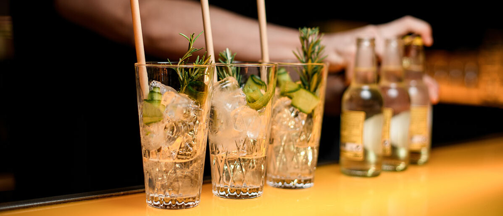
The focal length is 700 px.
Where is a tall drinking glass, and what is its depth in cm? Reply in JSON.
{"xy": [173, 132], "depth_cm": 72.2}
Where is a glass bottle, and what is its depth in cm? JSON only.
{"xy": [362, 117], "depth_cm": 91.1}
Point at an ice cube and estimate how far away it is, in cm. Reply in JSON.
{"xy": [227, 95], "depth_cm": 76.5}
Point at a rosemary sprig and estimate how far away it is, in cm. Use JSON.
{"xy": [310, 57], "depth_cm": 86.5}
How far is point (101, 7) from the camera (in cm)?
95.6
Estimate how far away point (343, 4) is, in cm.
134.0
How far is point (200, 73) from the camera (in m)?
0.728
